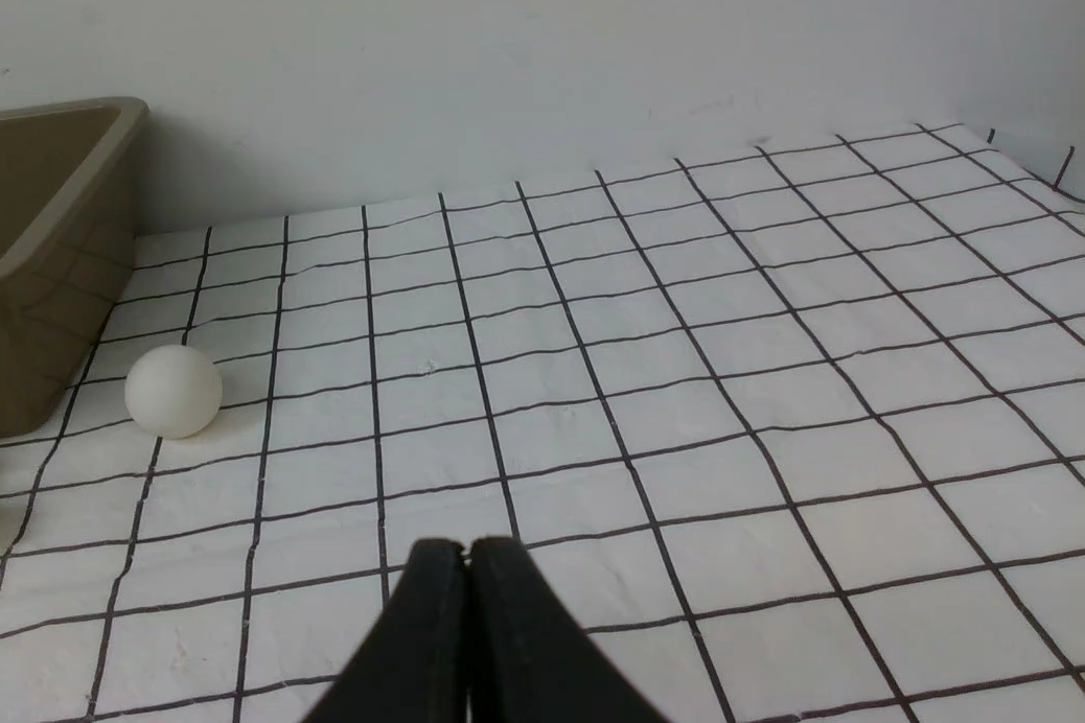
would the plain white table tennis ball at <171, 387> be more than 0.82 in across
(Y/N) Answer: Y.
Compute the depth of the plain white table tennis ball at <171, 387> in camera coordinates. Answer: Approximately 15.6 in.
